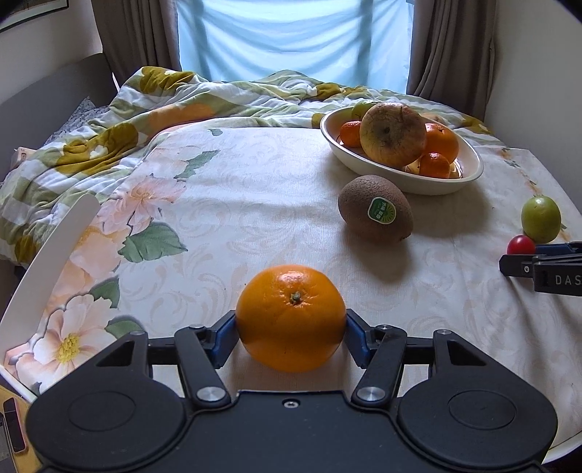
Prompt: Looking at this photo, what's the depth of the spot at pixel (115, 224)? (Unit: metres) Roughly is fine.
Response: Roughly 0.23 metres.

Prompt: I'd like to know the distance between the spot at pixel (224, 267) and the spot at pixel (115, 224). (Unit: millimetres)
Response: It comes to 140 millimetres.

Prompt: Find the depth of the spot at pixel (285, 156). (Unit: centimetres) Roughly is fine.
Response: 30 centimetres or so.

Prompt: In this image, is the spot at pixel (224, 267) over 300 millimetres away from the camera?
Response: No.

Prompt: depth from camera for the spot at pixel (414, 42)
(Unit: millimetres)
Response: About 949 millimetres.

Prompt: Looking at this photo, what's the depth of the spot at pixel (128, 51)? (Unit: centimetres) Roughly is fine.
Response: The camera is 97 centimetres from the spot at pixel (128, 51).

